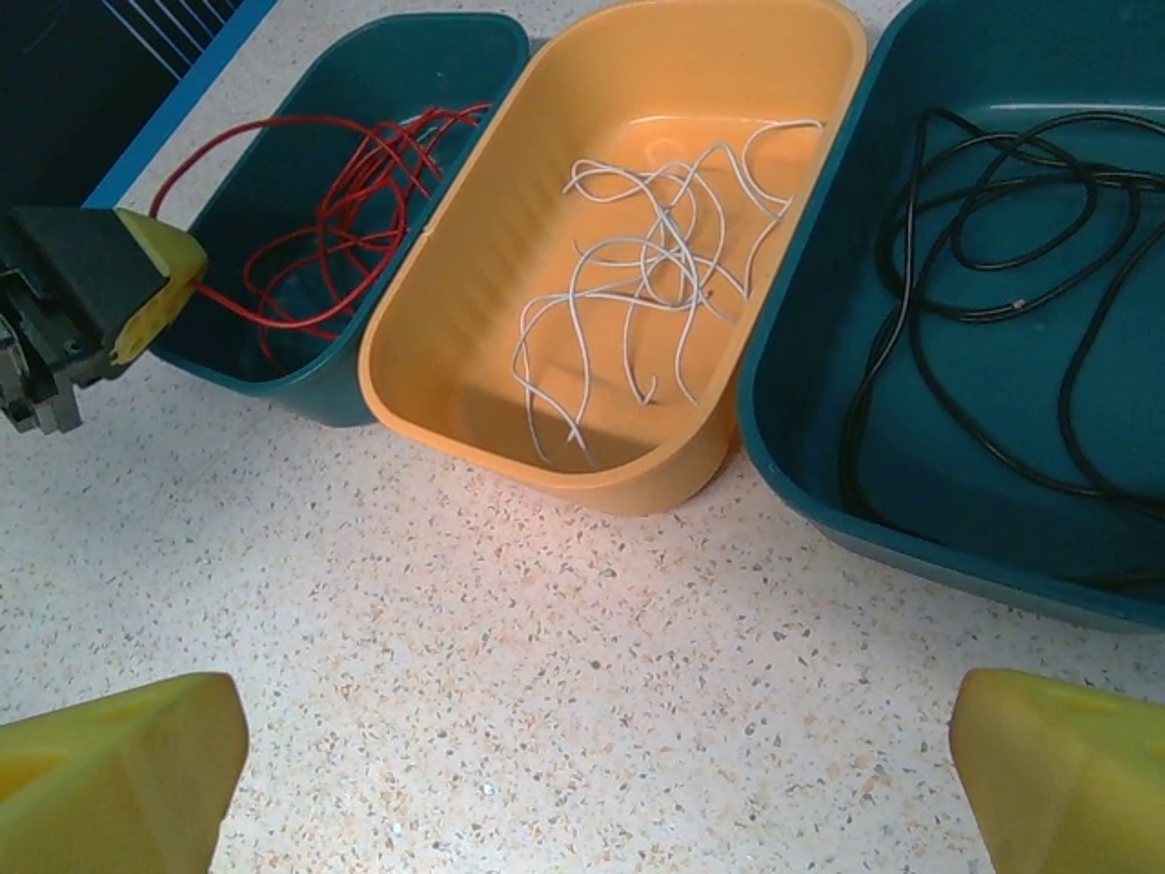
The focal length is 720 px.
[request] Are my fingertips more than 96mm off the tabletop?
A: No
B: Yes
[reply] B
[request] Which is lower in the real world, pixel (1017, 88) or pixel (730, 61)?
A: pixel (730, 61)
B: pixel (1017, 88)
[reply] B
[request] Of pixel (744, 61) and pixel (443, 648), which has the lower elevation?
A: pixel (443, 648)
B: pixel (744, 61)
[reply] A
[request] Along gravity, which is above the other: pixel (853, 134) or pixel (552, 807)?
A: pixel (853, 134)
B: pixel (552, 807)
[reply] A
